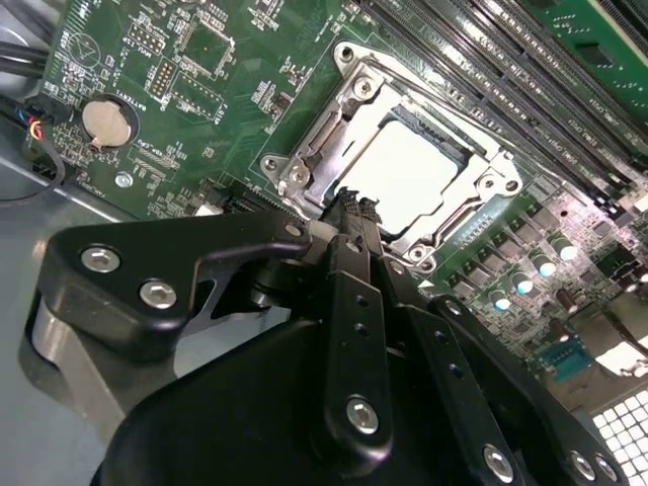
**Give me the depth of the green board at pixel 171,171.**
183mm

**In this photo, does the surface at 510,33 lie less than 80mm from the point the shot was taken from? Write 1 for yes and 0 for no.**
0

**the surface at 539,298 further from lens than the cpu cover at pixel 333,131
Write 1 for yes and 0 for no.**
1

**Camera distance of the surface at 274,222?**
110mm

**Would the surface at 353,353 be more than 100mm from the camera in this shot? Write 1 for yes and 0 for no.**
0

**For this image, determine the depth of the surface at 246,255.**
95mm

**I want to know how far the surface at 165,267 is from the camera.**
76mm

